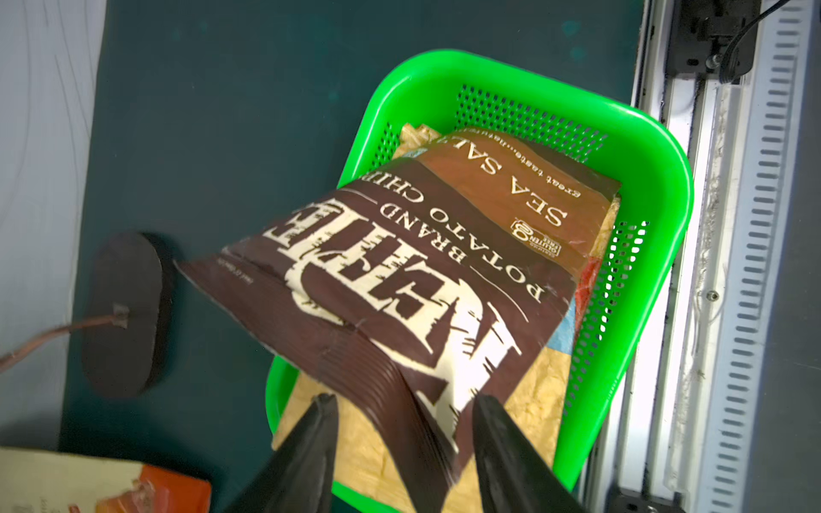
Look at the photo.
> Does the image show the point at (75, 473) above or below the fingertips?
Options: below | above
below
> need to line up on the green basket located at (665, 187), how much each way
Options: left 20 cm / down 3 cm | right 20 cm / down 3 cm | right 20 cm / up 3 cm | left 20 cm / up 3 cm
right 20 cm / up 3 cm
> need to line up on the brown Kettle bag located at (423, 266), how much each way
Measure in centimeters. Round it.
right 1 cm / up 1 cm
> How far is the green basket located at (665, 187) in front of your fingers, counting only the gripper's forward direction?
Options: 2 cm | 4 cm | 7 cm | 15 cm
15 cm
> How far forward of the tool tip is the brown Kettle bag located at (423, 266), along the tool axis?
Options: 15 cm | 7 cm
7 cm
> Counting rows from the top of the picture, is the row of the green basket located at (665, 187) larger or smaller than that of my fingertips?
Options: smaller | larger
smaller
